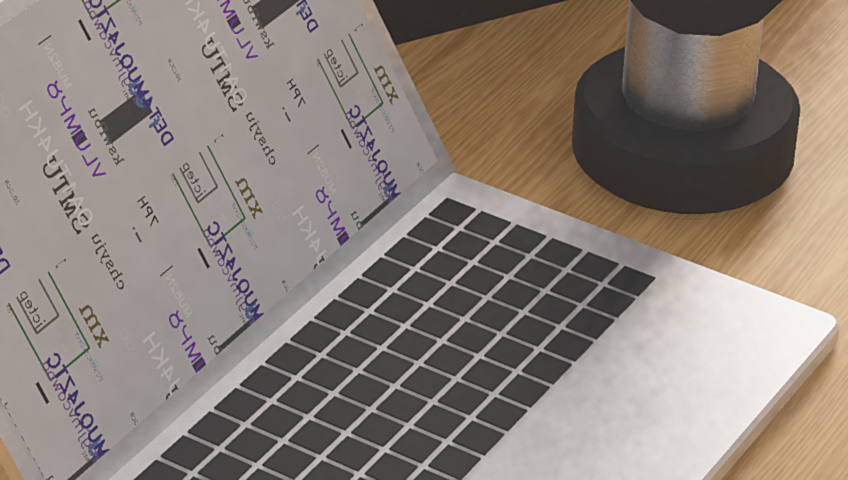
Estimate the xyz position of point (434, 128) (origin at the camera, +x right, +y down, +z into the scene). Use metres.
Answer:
(0.005, -0.053, 1.383)

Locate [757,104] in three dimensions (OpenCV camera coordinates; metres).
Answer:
(0.159, -0.065, 1.401)

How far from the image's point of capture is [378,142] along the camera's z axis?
135.2cm

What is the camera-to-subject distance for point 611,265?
1329mm

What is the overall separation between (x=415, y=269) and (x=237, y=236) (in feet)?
0.303

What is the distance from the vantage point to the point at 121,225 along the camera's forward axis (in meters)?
1.227

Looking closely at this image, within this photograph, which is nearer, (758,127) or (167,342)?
(167,342)

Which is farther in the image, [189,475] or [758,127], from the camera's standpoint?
[758,127]

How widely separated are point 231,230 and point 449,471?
0.151m

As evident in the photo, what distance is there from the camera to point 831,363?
1297 millimetres

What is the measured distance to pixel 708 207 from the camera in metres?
1.380

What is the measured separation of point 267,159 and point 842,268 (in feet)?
0.896

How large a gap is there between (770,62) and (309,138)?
293 mm

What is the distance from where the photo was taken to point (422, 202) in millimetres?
1367

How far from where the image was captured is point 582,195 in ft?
4.581

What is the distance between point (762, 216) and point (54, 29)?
36.5 centimetres

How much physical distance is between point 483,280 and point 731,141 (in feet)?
0.477

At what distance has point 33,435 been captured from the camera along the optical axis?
1.175 m

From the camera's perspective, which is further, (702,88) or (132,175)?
(702,88)

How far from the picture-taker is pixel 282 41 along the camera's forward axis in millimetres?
1315

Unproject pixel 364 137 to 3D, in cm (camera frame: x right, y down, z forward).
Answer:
(-2.7, -4.7, 134.5)
